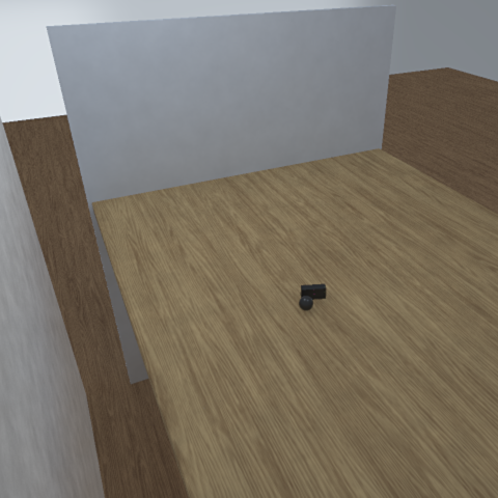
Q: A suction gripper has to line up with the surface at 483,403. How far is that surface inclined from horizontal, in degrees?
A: 0°
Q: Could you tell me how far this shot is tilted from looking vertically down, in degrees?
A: 58°
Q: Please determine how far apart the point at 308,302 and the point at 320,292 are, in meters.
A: 0.051 m
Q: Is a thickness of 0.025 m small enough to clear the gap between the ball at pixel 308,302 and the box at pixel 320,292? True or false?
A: False
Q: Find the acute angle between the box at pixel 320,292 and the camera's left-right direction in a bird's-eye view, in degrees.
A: 2°
